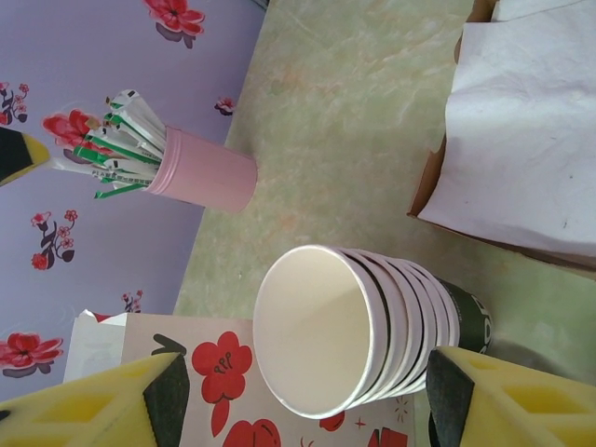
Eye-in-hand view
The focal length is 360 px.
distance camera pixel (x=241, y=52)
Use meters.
Estimated at 0.754 meters.
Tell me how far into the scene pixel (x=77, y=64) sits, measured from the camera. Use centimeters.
Roughly 59.0 centimeters from the viewpoint.
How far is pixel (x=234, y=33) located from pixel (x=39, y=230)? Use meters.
~0.521 meters
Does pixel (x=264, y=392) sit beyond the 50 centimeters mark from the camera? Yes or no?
No.
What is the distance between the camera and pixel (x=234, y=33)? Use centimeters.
Maybe 73.4 centimeters.
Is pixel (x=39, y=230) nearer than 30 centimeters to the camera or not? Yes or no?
No.
